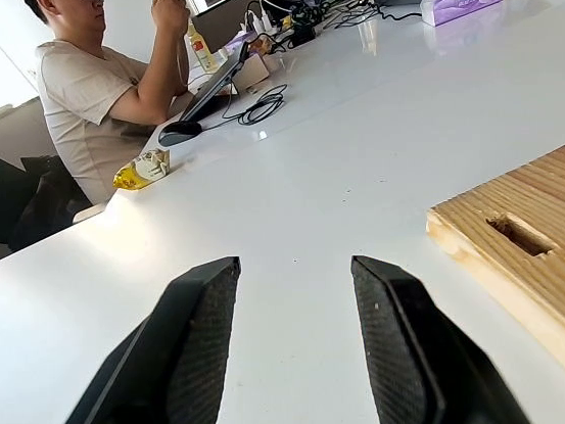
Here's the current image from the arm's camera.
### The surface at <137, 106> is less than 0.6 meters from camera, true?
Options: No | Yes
No

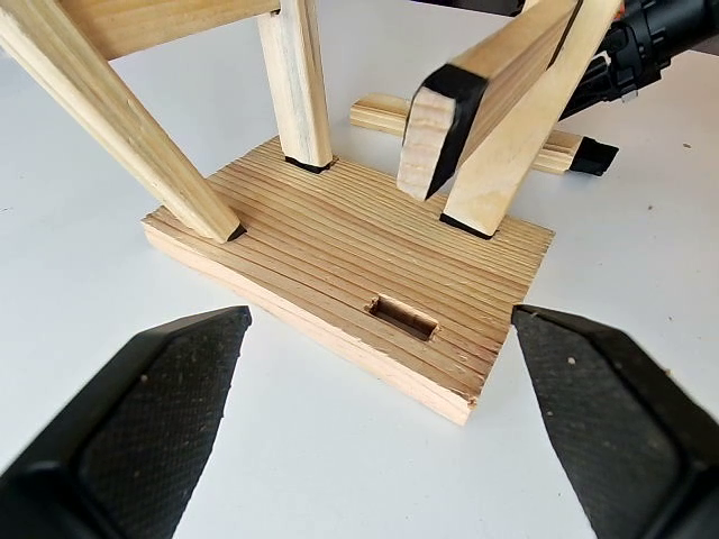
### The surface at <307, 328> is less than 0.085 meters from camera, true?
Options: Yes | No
No

